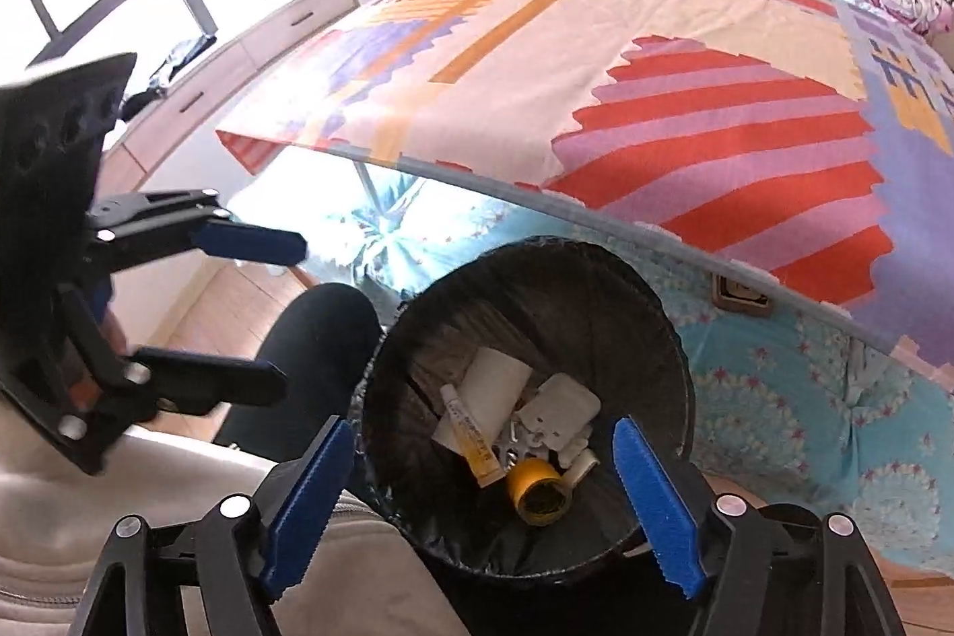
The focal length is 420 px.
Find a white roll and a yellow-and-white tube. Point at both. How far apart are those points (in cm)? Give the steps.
White roll: pixel (496, 383), depth ≈ 36.0 cm
Yellow-and-white tube: pixel (469, 433), depth ≈ 34.2 cm
Offset across the image ≈ 4.7 cm
Depth offset = 36.0 - 34.2 = 1.8 cm
Distance = √(offset across the image² + depth offset²) = √(4.7² + 1.8²) = 5.0 cm
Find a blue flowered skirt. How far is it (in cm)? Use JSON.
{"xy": [796, 393], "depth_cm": 33.9}
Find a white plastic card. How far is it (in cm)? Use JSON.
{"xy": [558, 410], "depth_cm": 36.0}
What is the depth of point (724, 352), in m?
0.379
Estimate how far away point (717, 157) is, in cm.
16.9
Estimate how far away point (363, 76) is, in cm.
29.7
